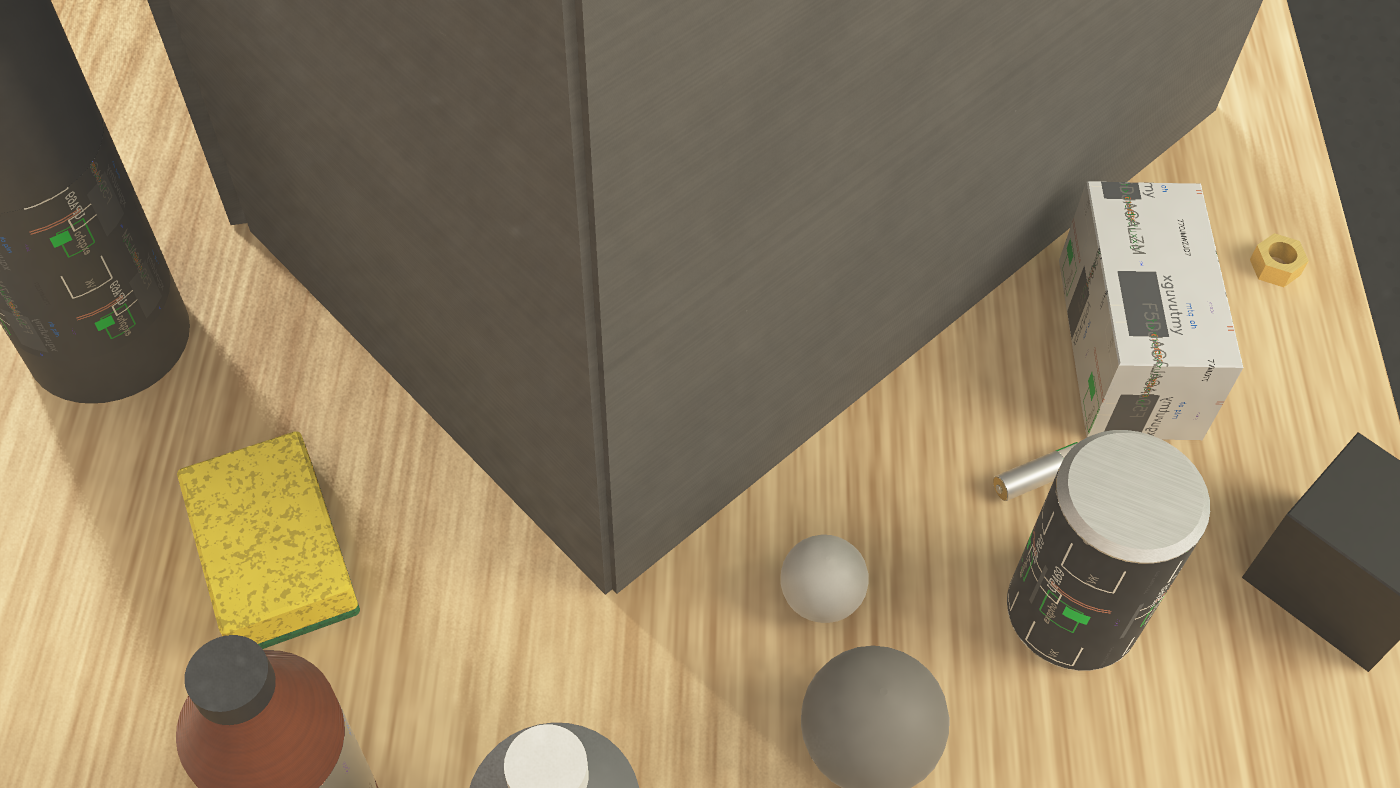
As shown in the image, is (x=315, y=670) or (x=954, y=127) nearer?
(x=315, y=670)

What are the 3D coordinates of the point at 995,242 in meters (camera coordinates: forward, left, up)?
(0.811, -0.159, 0.082)

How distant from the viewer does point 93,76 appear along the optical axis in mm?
939

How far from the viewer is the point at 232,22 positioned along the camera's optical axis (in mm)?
672

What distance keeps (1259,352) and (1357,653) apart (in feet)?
0.607

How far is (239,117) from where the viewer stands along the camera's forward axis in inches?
29.61

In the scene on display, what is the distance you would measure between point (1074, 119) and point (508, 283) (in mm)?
337

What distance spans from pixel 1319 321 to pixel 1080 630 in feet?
0.922

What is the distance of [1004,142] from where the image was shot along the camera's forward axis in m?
0.728

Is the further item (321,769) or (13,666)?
(13,666)

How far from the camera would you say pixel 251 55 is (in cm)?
67.9

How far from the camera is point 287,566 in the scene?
2.363ft

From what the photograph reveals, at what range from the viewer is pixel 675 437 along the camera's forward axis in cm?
67.6

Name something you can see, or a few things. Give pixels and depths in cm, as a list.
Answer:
- battery (1030, 474): 77.6 cm
- nut (1281, 251): 87.3 cm

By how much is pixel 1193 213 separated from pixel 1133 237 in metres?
0.039

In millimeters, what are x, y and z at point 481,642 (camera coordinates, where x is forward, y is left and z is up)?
(733, 107, -121)

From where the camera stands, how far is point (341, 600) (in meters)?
0.721
